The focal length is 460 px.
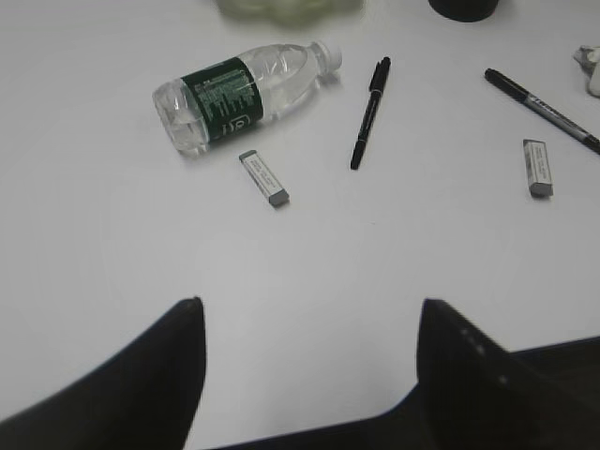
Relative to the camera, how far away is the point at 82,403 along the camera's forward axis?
7.2cm

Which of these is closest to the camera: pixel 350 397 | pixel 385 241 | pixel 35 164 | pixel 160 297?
pixel 350 397

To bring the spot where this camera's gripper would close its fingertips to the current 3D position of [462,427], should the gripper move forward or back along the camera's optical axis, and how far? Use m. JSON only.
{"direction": "back", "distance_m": 0.029}

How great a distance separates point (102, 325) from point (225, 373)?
0.096m

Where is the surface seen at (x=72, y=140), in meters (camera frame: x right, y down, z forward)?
(-0.205, -0.061, 0.418)

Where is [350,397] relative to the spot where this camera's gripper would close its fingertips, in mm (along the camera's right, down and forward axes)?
(31, 96, 191)

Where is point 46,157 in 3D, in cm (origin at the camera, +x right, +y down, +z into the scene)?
(-22.2, -4.5, 40.7)

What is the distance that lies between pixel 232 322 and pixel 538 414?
0.931 ft

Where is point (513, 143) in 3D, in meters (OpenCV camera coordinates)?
(0.196, -0.059, 0.427)

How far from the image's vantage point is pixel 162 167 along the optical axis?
15.94 inches

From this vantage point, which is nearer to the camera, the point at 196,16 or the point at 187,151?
the point at 187,151

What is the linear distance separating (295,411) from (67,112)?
1.099 ft

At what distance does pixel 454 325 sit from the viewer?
3.96 inches

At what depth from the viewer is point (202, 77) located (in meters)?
0.377

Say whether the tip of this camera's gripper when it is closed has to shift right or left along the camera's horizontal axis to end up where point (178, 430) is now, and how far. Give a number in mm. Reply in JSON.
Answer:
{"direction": "left", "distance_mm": 29}

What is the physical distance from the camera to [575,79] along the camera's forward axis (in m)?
0.472

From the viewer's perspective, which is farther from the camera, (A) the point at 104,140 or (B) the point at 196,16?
(B) the point at 196,16

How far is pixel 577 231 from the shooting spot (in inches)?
15.03

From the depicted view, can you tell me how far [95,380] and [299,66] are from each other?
36.9 centimetres

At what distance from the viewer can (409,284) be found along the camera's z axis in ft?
1.161

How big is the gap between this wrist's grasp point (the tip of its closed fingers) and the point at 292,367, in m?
0.215

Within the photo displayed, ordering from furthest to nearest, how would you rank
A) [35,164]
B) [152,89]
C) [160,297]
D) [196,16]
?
[196,16]
[152,89]
[35,164]
[160,297]

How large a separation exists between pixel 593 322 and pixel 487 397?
12.82 inches

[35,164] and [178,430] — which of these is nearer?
[178,430]

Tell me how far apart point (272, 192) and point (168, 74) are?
0.182 m

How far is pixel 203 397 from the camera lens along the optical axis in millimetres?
309

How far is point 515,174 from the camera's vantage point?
1.342 feet
